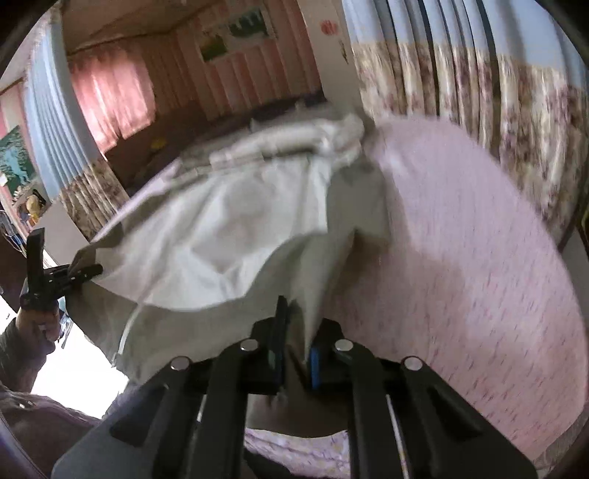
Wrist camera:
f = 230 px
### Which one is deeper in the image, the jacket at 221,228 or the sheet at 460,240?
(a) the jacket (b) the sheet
(a)

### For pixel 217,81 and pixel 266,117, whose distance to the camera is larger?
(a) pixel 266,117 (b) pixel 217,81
(b)

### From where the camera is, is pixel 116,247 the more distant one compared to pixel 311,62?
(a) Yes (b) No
(b)

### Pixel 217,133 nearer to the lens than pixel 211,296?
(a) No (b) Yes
(a)

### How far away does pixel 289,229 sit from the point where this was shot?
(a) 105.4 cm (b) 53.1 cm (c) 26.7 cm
(c)

